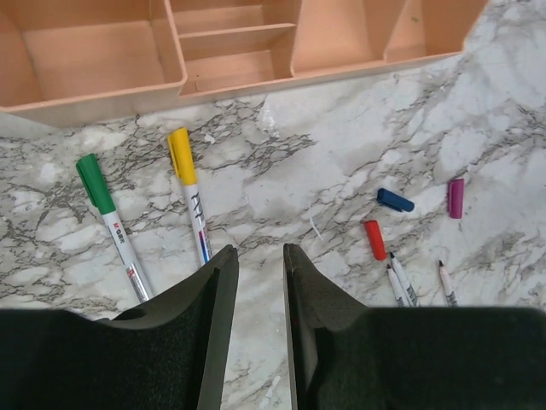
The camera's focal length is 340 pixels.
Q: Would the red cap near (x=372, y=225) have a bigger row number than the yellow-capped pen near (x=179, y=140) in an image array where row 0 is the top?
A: yes
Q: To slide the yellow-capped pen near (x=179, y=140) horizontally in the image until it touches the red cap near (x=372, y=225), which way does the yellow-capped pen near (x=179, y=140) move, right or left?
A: right
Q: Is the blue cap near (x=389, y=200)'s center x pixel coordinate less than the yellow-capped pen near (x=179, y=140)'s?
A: no
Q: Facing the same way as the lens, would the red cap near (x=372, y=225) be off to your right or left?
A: right
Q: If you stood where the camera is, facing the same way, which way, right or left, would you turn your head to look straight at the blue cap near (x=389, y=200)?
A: right
